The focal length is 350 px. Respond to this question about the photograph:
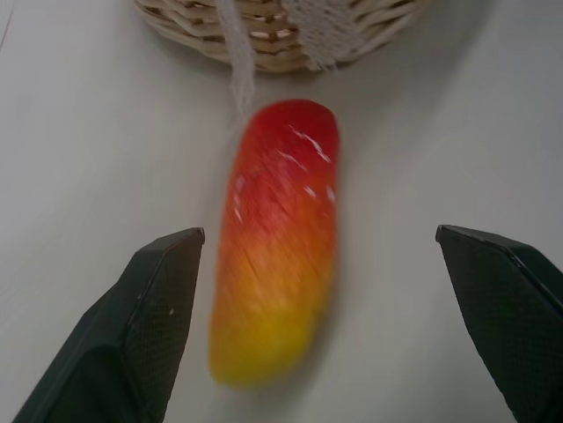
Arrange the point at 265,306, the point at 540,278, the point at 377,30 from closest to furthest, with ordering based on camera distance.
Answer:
the point at 540,278 → the point at 265,306 → the point at 377,30

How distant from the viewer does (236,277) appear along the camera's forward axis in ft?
0.394

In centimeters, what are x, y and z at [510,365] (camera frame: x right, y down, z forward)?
(4.7, 3.1, 7.0)

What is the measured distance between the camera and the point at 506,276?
0.071 m

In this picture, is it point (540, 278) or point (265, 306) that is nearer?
point (540, 278)

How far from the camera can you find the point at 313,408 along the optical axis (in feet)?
0.428

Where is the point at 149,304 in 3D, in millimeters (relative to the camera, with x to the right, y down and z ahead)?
(-24, 17, 64)

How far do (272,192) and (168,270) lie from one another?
0.063 m

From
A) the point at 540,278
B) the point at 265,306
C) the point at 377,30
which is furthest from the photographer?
the point at 377,30

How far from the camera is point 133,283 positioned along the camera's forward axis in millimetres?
66

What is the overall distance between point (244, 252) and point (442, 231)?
6.4 cm

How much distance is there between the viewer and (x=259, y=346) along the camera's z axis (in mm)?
115

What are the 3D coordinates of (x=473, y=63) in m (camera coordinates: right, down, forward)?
(0.099, -0.077, 0.177)

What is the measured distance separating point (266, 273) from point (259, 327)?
1.8 cm

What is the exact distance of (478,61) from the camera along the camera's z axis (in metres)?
0.177

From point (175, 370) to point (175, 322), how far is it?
11 millimetres

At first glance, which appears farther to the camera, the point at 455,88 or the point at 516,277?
the point at 455,88

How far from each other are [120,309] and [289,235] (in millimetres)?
70

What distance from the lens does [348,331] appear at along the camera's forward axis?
0.441 ft

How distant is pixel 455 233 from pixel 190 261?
0.229 feet

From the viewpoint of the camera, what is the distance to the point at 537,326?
63mm

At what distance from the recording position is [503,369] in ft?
0.237
